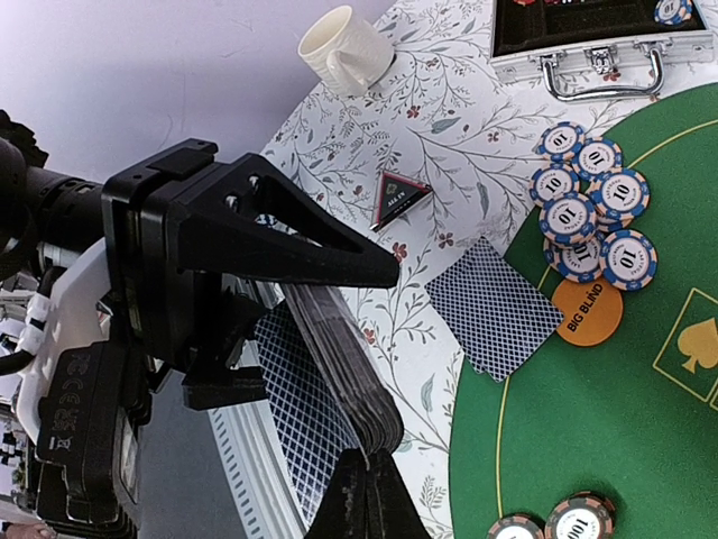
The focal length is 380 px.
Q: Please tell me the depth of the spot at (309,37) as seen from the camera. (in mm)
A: Estimated at 439 mm.
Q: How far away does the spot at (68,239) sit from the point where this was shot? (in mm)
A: Looks like 124 mm.
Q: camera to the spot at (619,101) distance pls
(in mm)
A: The camera is 238 mm from the spot at (619,101).
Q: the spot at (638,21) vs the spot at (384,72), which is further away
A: The farther one is the spot at (384,72).
